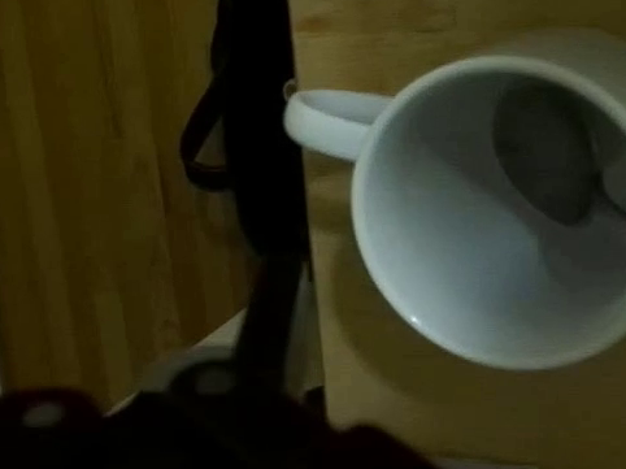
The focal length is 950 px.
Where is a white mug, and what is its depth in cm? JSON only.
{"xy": [512, 287], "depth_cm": 26.9}
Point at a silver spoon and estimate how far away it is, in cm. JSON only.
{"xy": [542, 177], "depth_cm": 30.1}
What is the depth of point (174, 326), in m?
1.587
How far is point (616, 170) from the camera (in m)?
0.297
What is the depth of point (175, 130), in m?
1.474
